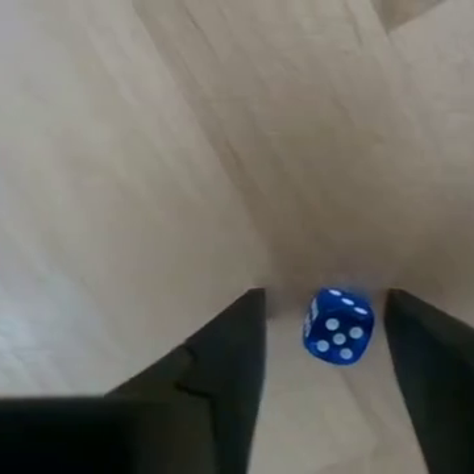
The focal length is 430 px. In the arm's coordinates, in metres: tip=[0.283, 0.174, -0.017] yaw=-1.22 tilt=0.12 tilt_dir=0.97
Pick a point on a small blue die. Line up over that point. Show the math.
Small blue die: at (336, 327)
Where the gripper would land: (333, 308)
Gap right in the picture ≈ 0.000 m
Gap up in the picture ≈ 0.001 m
Picture right, in the arm's axes = (cos(yaw), sin(yaw)) = (cos(-1.22), sin(-1.22)) = (0.344, -0.939)
Picture up, in the arm's axes = (-sin(yaw), cos(yaw)) = (0.939, 0.344)
Move = gap right * picture right + gap up * picture up = 0.000 * (0.344, -0.939) + 0.001 * (0.939, 0.344) = (0.001, 0.000) m
New position = tip + move = (0.283, 0.174) + (0.001, 0.000) = (0.284, 0.174) m
Distance to move = sqrt(0.001^2 + 0.000^2) = 0.001 m
Lined up before moving (within 0.02 m)? 0.001 < 0.02, so yes
